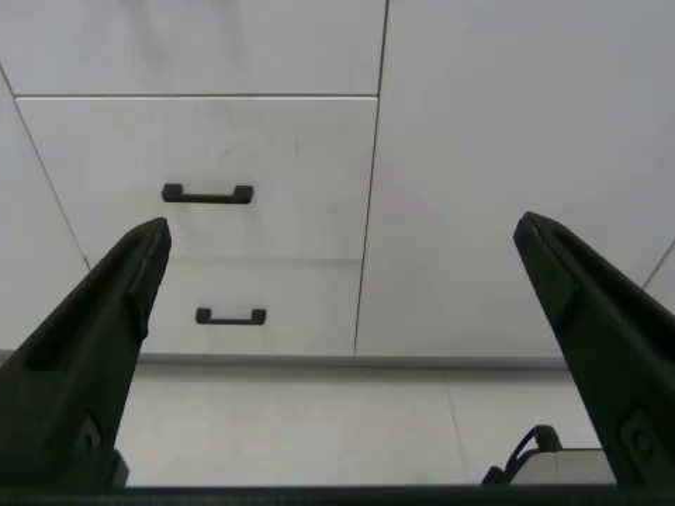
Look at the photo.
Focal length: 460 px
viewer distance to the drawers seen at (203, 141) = 0.49 metres
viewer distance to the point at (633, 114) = 0.49 metres
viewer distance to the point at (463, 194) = 0.54 metres
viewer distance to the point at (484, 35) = 0.43 metres
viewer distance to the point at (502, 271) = 0.63 metres
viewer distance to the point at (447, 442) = 0.75 metres
